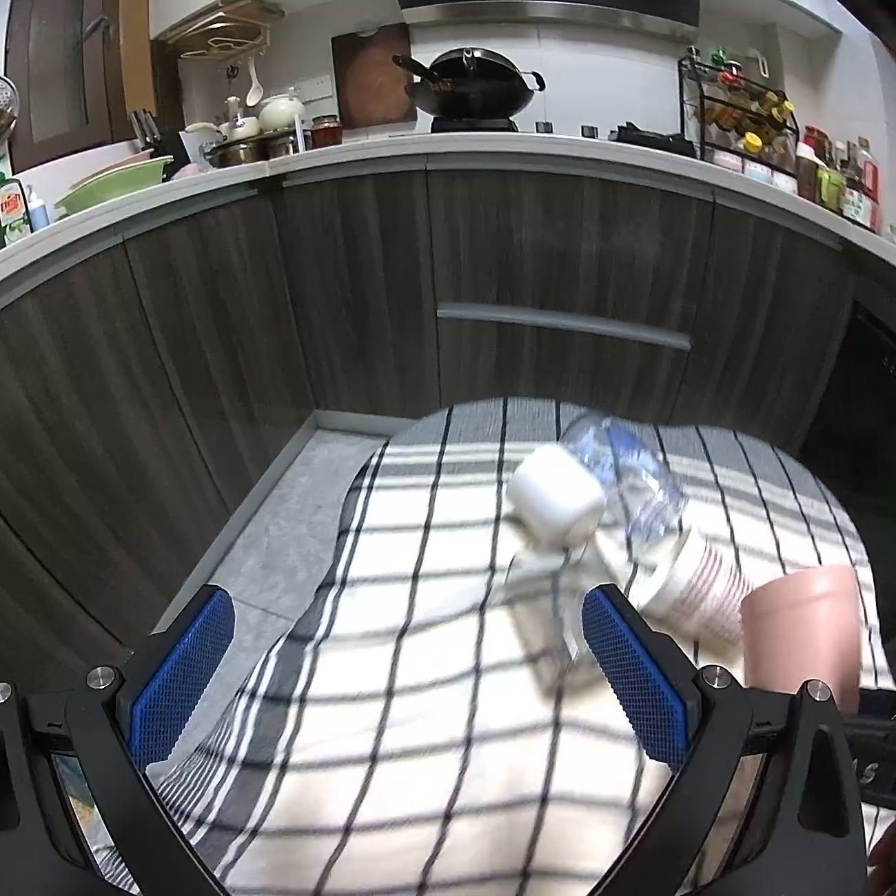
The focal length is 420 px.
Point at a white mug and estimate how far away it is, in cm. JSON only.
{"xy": [558, 501], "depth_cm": 31.0}
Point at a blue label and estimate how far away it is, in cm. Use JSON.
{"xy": [628, 477], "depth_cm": 31.5}
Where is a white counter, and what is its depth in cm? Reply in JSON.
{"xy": [343, 154], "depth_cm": 71.2}
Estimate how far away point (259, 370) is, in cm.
97.1
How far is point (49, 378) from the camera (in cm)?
44.5
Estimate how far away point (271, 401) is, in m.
1.04
